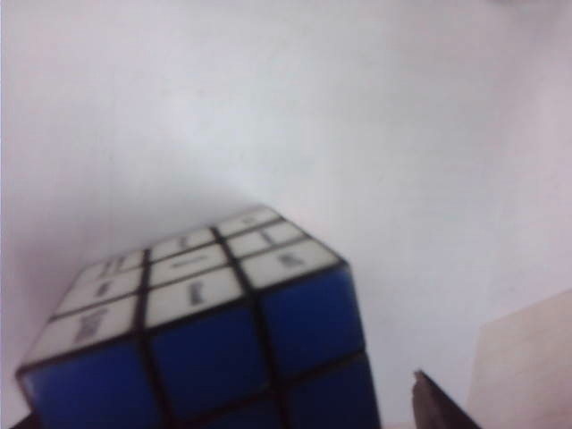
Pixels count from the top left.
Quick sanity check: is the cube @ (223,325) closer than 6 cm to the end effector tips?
Yes.
